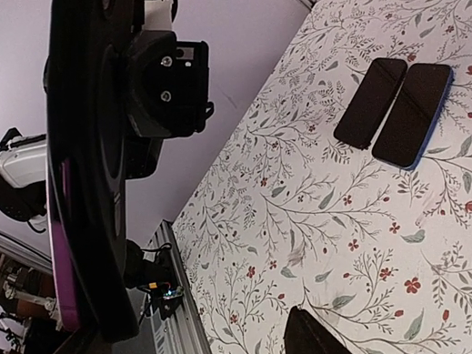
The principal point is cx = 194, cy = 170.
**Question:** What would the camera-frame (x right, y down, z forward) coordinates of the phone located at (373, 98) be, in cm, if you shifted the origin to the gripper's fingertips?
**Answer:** (24.8, -15.3, 28.3)

